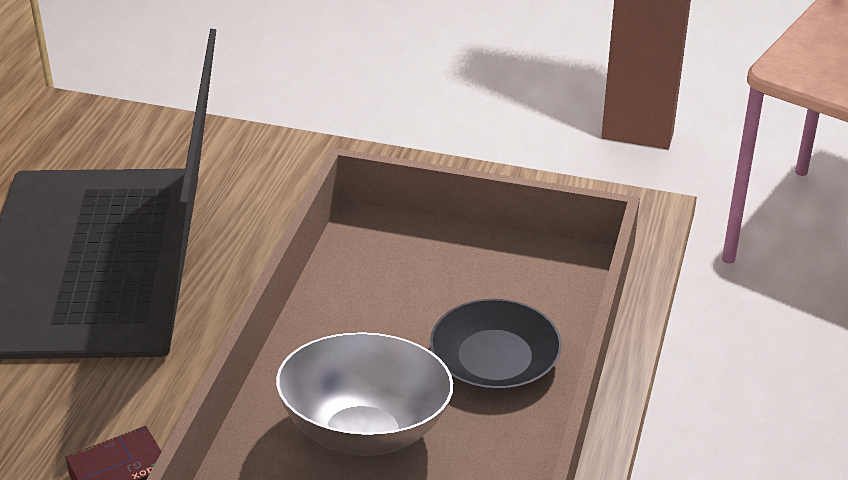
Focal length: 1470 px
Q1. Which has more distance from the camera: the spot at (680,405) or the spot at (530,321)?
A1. spot at (680,405)

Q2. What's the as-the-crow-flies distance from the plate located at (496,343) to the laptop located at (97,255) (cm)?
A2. 51

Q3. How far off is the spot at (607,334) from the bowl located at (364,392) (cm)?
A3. 28

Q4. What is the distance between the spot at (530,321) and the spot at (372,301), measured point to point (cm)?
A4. 19

